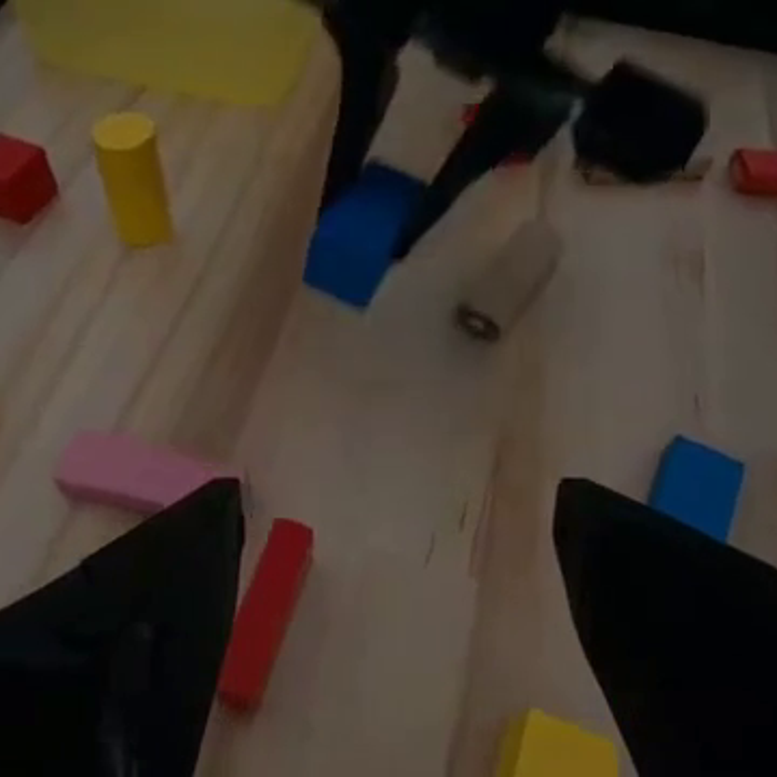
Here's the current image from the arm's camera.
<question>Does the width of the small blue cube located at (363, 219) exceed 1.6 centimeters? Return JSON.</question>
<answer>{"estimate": true}</answer>
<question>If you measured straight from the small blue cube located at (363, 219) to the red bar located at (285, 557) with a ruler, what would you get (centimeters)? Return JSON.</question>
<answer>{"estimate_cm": 13.0}</answer>
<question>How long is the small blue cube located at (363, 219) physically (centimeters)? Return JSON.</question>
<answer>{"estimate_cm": 5.7}</answer>
